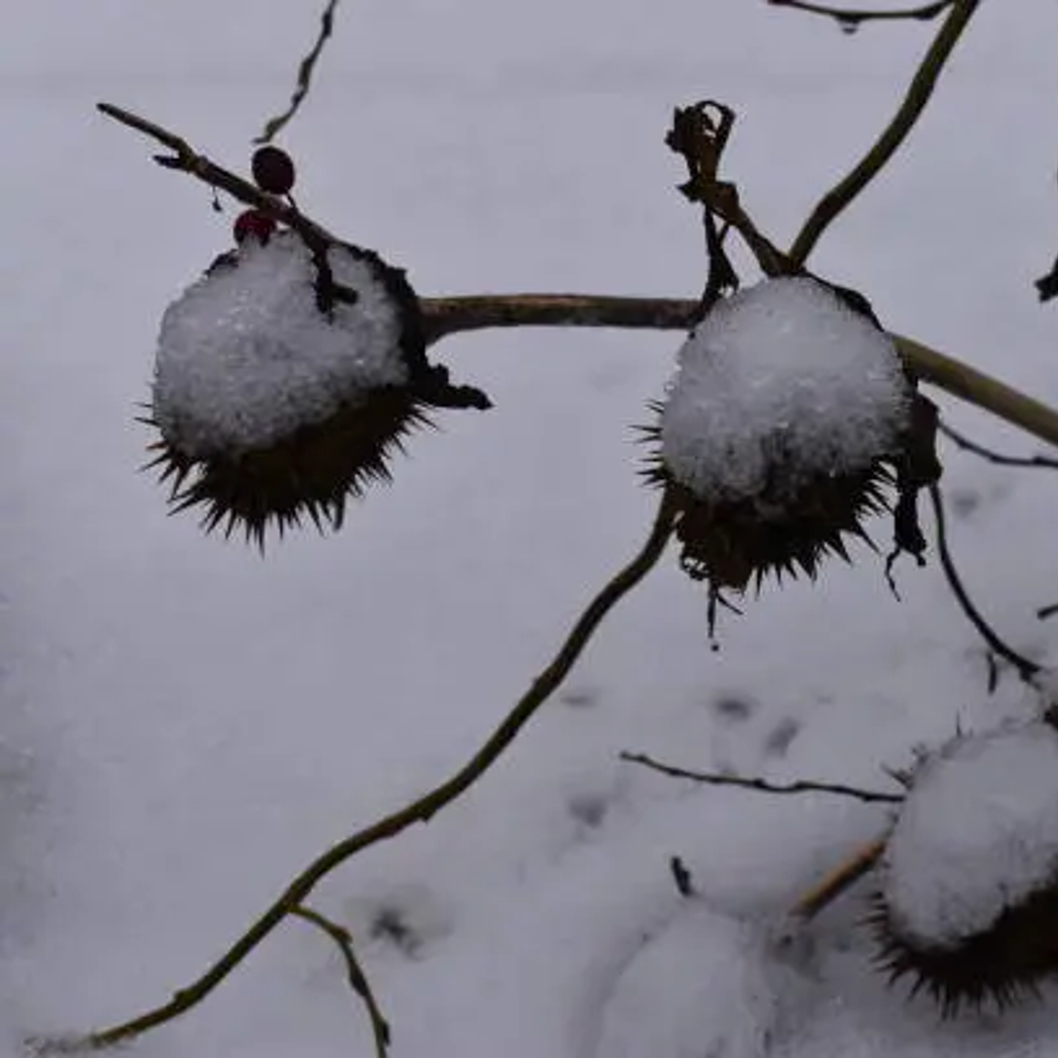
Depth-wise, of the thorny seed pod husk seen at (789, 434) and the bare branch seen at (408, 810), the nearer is the thorny seed pod husk.
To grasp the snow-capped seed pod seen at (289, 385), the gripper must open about 1.8 in.
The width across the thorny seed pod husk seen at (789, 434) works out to 1.7 in.
